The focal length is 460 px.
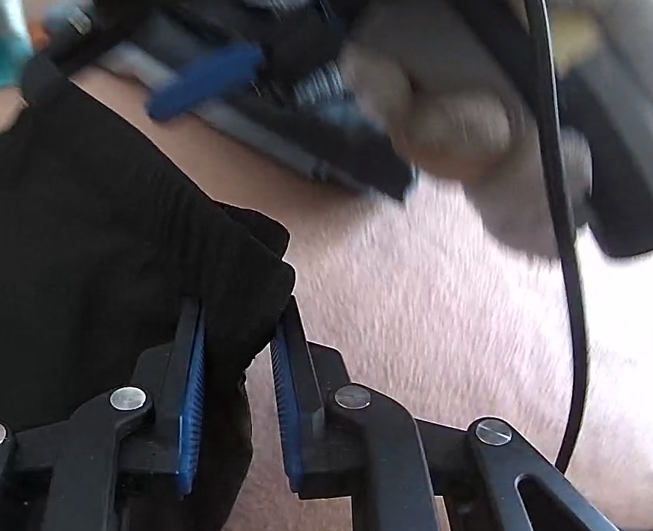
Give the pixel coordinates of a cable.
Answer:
(565,221)

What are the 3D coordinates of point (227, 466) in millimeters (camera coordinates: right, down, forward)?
(-27, 63, 130)

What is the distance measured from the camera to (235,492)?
135 mm

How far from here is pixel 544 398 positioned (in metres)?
0.188

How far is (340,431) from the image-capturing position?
3.05 inches

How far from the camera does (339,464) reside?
70mm

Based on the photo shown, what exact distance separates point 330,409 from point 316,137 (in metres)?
0.166

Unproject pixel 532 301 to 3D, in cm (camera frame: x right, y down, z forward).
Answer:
(10.9, 2.2, 22.4)

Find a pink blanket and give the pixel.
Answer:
(436, 293)

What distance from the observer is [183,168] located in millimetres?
228

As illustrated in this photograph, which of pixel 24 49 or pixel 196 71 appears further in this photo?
pixel 24 49

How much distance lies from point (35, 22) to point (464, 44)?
391 millimetres

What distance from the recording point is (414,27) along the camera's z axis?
0.314ft

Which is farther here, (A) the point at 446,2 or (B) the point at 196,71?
(B) the point at 196,71

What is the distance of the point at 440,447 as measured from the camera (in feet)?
0.246

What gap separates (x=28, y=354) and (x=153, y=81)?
0.646 ft

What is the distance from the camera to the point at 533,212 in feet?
0.338

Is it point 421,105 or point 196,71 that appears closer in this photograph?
point 421,105

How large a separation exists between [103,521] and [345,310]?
152mm
